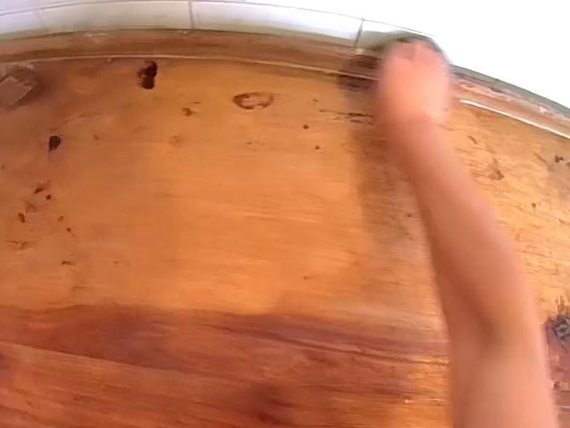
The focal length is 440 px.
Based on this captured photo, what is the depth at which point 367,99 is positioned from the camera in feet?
1.761

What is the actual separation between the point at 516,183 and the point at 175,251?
17.08 inches

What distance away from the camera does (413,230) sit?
483mm

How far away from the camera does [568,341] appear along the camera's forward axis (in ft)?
1.520

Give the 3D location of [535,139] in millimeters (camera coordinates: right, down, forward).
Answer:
(360, -122, 558)

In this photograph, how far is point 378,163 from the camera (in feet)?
1.675

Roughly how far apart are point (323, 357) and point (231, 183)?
206mm

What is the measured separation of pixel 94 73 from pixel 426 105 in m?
0.394

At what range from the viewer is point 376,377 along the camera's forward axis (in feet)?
1.397

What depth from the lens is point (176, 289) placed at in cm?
43.1

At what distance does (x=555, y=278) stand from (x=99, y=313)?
21.54 inches

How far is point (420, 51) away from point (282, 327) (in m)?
0.343

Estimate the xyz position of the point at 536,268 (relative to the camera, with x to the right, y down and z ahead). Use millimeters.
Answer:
(320, 52, 491)

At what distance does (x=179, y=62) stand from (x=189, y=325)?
0.323 m

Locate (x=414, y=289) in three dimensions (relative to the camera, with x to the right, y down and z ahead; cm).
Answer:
(14.3, 7.7, 46.3)

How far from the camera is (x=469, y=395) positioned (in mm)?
268

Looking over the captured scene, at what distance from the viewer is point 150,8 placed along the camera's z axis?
1.582ft

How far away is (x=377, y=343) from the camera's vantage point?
43.9 centimetres
